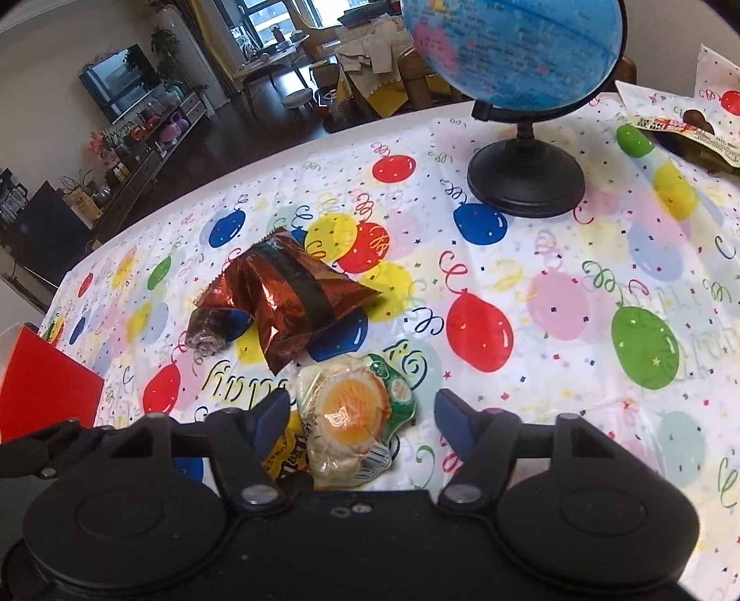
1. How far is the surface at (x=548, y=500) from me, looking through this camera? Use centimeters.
The surface at (x=548, y=500) is at a depth of 4.9 centimeters.
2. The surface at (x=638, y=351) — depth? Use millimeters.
Along the camera's viewing axis, the surface at (x=638, y=351) is 142 millimeters out.
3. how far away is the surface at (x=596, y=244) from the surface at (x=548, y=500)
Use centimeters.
Between the surface at (x=548, y=500) and the surface at (x=596, y=244), the distance is 19.8 centimeters.
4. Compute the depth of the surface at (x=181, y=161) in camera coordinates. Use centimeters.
From the lens, the surface at (x=181, y=161) is about 281.6 centimeters away.
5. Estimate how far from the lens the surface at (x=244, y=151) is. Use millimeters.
From the lens, the surface at (x=244, y=151) is about 2333 millimeters away.
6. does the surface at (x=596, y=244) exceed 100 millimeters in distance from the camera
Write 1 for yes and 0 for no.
1
